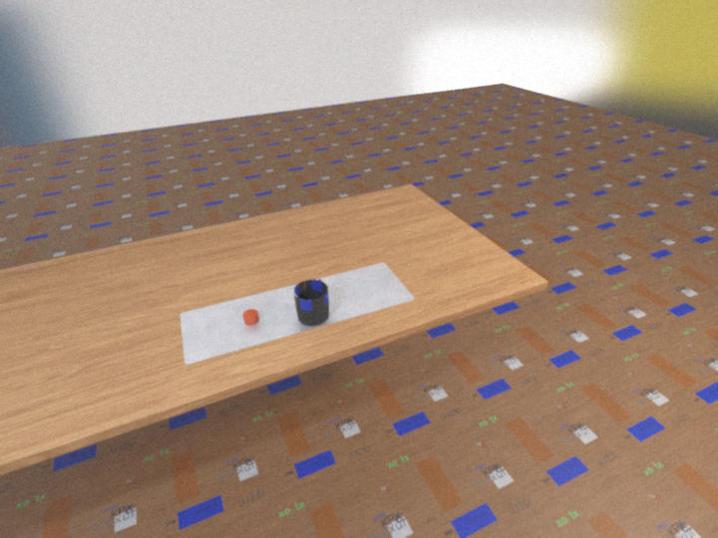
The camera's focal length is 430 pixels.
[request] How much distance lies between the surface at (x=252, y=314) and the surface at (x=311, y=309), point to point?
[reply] 16.4 cm
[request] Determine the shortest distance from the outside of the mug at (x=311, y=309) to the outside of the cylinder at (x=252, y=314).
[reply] 10.0 cm
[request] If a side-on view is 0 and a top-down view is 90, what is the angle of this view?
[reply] 34°
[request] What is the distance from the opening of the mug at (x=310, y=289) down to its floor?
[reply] 8.2 cm
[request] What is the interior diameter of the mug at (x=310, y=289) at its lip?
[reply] 8.4 cm
